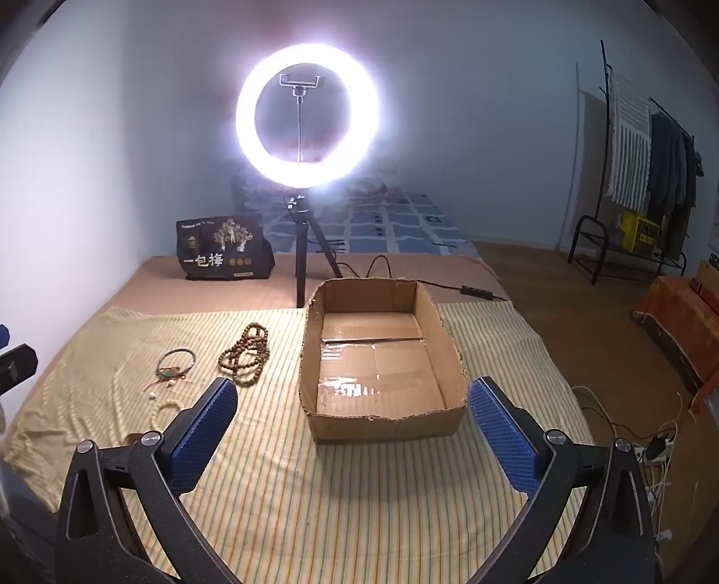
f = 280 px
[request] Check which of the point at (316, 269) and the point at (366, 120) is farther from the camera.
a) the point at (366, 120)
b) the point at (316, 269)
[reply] b
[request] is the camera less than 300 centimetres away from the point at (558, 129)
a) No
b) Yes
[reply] b
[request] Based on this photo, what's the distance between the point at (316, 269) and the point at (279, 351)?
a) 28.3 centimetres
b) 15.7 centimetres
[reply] a
